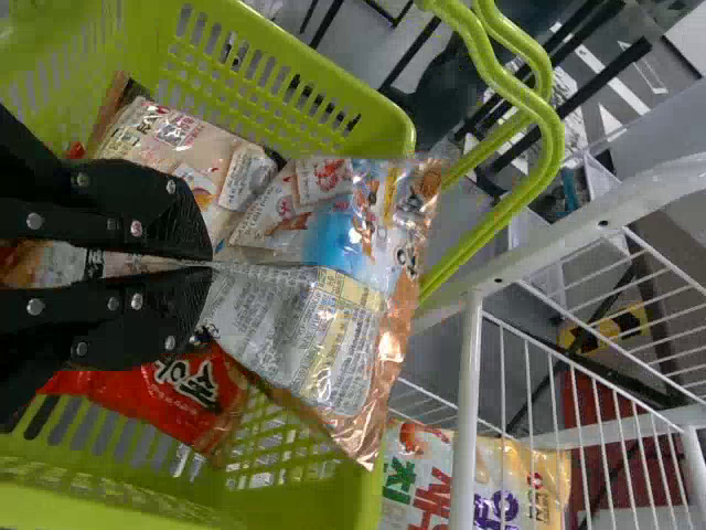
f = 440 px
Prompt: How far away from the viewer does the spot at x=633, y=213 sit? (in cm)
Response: Approximately 22.5 cm.

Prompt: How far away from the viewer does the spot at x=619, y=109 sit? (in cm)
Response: Approximately 391.9 cm.

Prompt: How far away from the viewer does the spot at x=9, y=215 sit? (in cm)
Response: Approximately 8.9 cm.

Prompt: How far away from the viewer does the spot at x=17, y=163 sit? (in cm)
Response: Approximately 9.7 cm.

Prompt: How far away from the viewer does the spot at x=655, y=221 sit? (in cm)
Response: Approximately 118.7 cm.

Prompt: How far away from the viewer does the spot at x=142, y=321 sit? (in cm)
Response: Approximately 13.8 cm.

